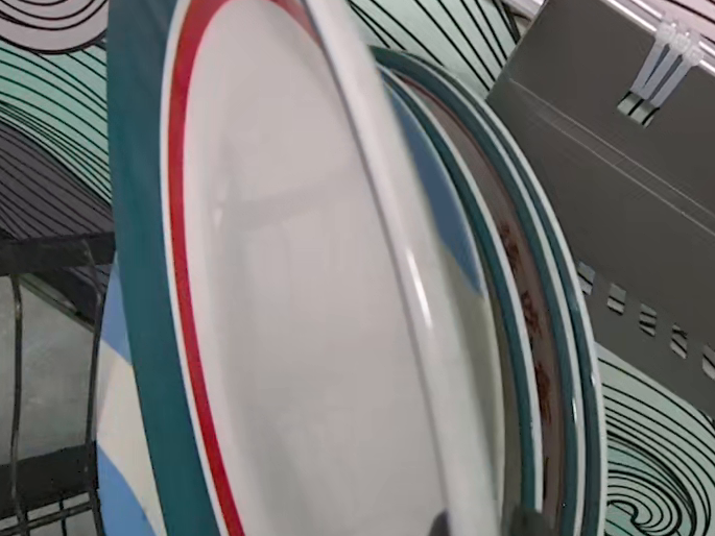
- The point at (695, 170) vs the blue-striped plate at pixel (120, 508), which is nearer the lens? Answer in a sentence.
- The nearer one is the blue-striped plate at pixel (120, 508).
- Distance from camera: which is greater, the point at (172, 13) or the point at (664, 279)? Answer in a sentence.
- I'd go with the point at (664, 279).
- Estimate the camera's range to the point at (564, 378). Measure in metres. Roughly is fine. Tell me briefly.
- Depth: 0.17 m.
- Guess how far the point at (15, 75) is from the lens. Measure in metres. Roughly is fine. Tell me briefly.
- Roughly 0.53 m.
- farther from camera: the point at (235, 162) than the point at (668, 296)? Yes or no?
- No
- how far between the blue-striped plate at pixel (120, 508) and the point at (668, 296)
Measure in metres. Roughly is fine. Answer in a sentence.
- The distance is about 0.19 m.
